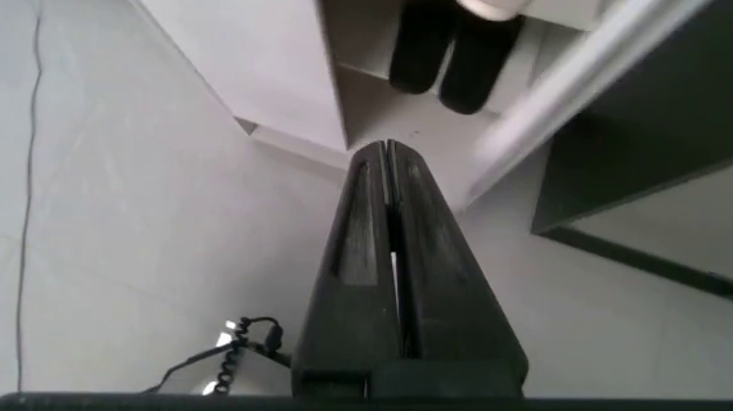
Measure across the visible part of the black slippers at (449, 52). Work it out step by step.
Real size ≈ 18.8 cm
Opposite edges: (398, 37), (500, 68)
Apparent size = √((500 - 398)² + (68 - 37)²) = 107 px
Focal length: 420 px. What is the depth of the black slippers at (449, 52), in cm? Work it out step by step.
Distance = focal length × real size / apparent size = 420 × 18.8 / 107 = 73.8 cm
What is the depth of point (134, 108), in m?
1.228
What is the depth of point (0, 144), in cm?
126.0
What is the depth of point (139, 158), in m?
1.196
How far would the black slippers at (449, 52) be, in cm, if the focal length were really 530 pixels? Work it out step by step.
Distance = focal length × real size / apparent size = 530 × 18.8 / 107 = 93.1 cm
